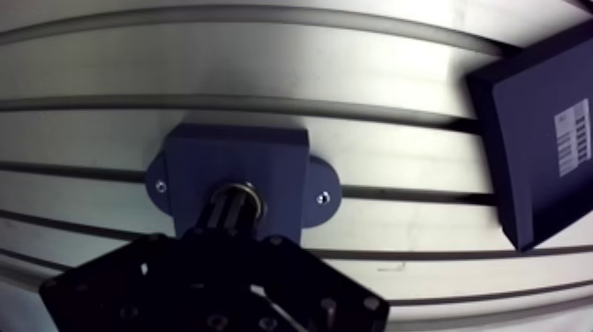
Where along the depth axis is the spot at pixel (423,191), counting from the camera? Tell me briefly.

The spot at pixel (423,191) sits about 21.4cm away.

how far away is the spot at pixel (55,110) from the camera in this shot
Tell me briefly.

The depth is 18.3cm.

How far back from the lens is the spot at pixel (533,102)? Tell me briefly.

It's roughly 16.9cm from the lens.

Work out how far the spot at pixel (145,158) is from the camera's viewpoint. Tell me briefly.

Roughly 19.7cm.

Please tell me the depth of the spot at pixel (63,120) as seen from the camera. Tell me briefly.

About 18.5cm.

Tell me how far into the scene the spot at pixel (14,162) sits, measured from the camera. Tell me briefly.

Maybe 20.7cm.

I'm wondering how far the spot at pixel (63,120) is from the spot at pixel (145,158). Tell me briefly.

Around 6.6cm.

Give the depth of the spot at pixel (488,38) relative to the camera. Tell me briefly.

16.0cm from the camera.

